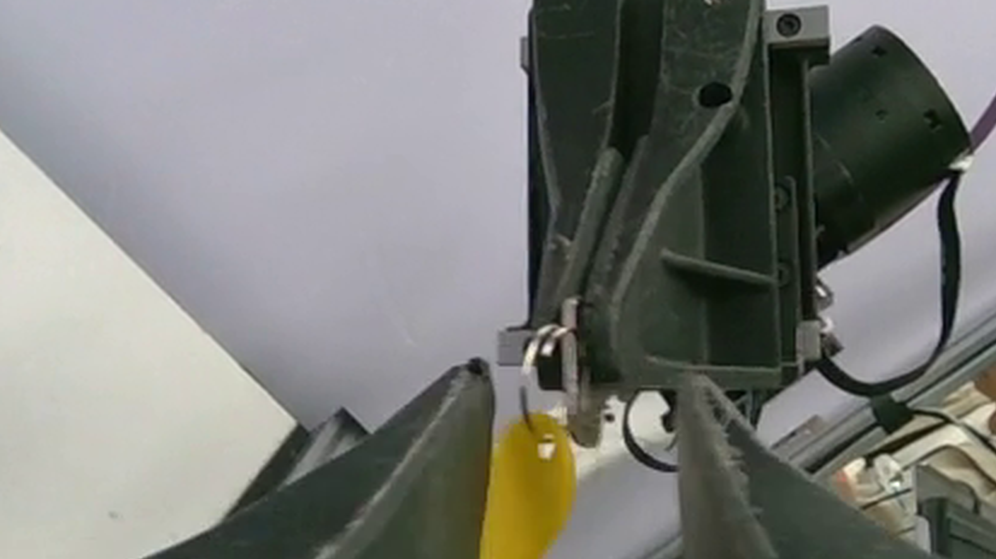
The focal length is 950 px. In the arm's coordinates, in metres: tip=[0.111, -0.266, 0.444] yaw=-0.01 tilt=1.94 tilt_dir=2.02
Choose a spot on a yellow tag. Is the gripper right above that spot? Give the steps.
Yellow tag: at (531, 485)
Where the gripper would land: (578, 389)
Offset right in the image ≈ 0.004 m
Offset up in the image ≈ -0.011 m
Image right, in the arm's axes = (cos(yaw), sin(yaw)) = (cos(-0.01), sin(-0.01)) = (1.000, -0.010)
Image up, in the arm's axes = (-sin(yaw), cos(yaw)) = (0.010, 1.000)
Move = offset right * image right + offset up * image up = 0.004 * (1.000, -0.010) + (-0.011) * (0.010, 1.000) = (0.004, -0.011) m
Target = tip + move = (0.111, -0.266) + (0.004, -0.011) = (0.115, -0.277) m
Length of the move = sqrt(0.004^2 + (-0.011)^2) = 0.012 m
Lined up (within 0.02 m)? 0.012 < 0.02, so yes
